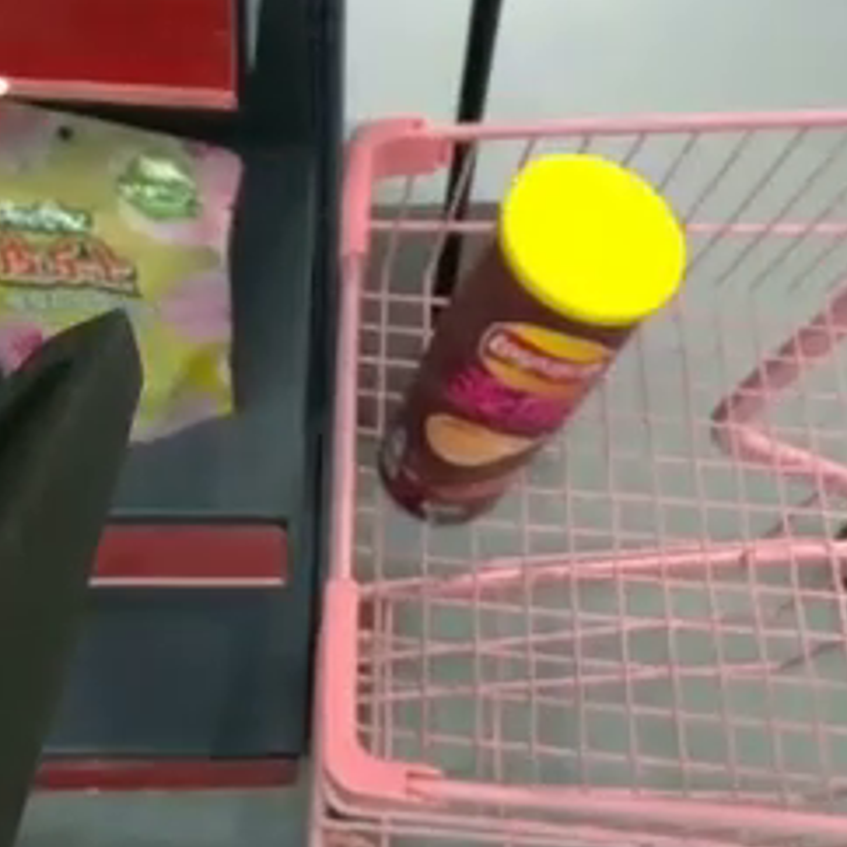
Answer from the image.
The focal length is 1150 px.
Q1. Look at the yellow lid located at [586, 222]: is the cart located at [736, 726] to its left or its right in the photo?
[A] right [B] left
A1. A

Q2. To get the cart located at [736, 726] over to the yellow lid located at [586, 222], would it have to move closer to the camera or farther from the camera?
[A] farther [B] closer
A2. B

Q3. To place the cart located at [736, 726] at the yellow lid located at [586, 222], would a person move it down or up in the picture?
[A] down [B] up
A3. B

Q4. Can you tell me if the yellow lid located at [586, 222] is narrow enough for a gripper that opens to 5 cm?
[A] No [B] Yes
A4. A

